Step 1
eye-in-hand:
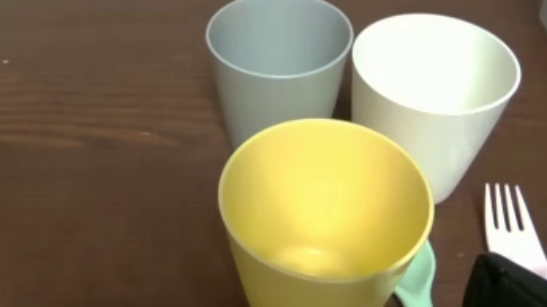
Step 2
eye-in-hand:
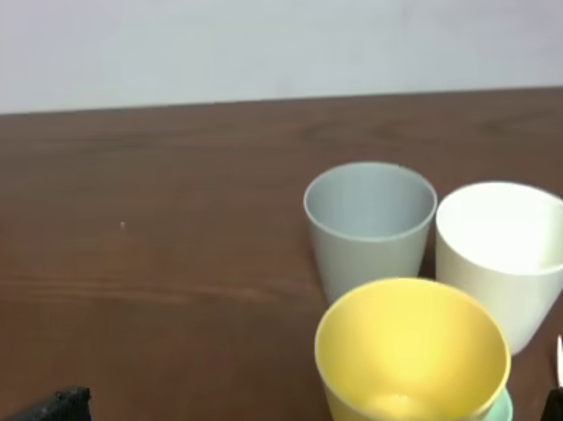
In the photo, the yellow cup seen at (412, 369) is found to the right of the gripper.
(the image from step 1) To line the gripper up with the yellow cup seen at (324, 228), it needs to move 5.5 cm right.
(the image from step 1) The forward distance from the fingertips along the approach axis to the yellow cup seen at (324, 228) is 12.5 cm.
